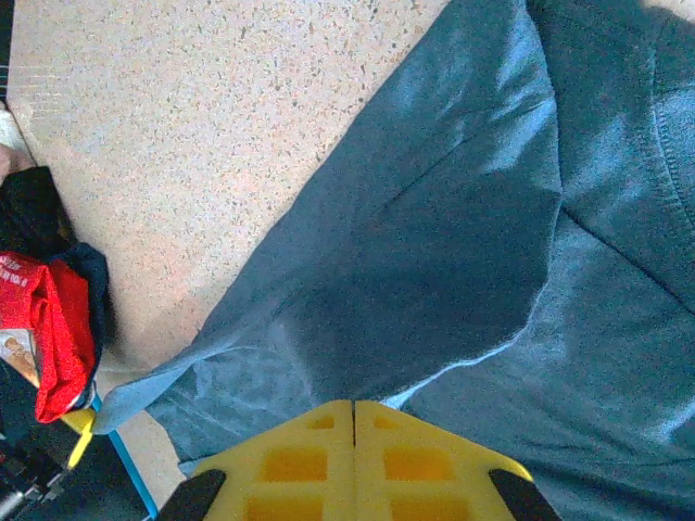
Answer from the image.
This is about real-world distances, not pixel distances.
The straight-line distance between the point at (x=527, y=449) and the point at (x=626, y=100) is 18.1 cm.
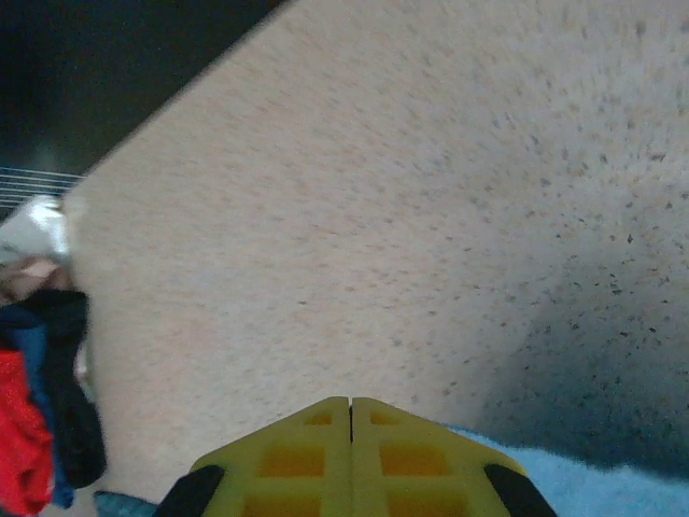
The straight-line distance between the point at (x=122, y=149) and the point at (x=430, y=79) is 31.0 cm.
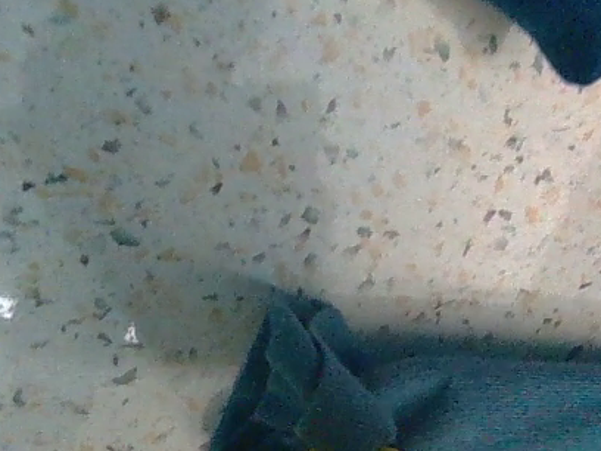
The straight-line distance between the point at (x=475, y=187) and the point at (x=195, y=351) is 5.6 cm.
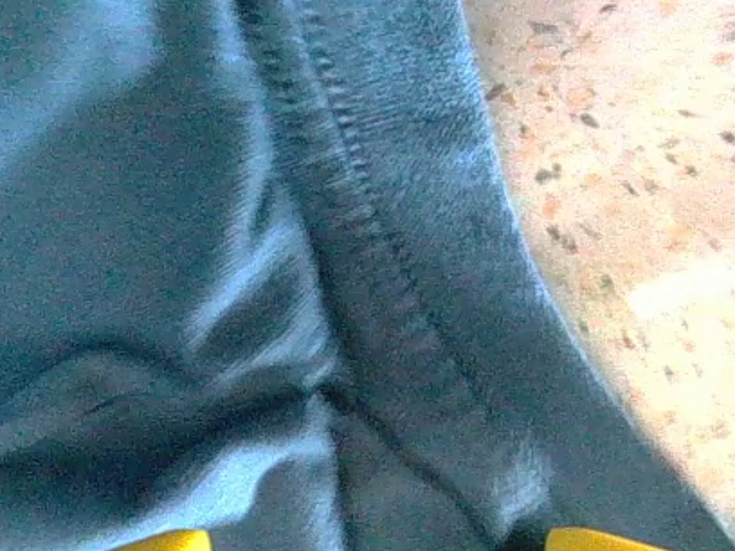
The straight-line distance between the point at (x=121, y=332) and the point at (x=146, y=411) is 1.4 cm.
